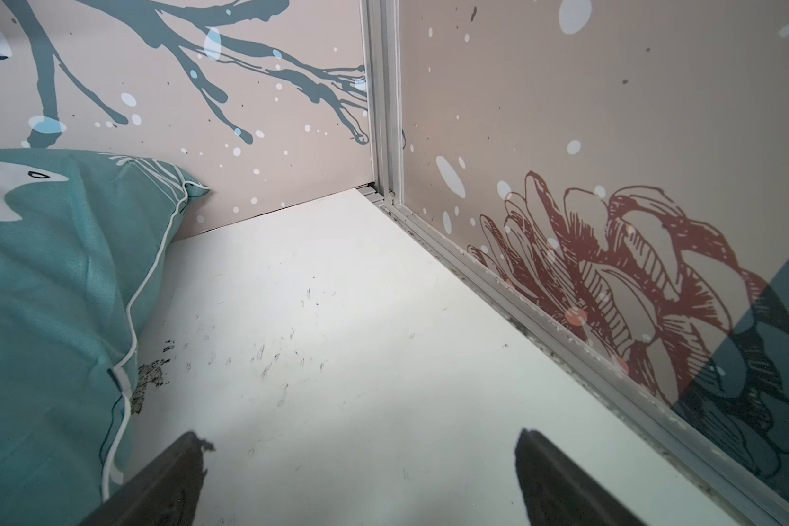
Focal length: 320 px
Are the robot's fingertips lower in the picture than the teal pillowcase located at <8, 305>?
yes
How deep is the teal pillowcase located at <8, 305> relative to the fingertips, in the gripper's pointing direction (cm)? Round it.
roughly 6 cm
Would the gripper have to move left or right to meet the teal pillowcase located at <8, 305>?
left
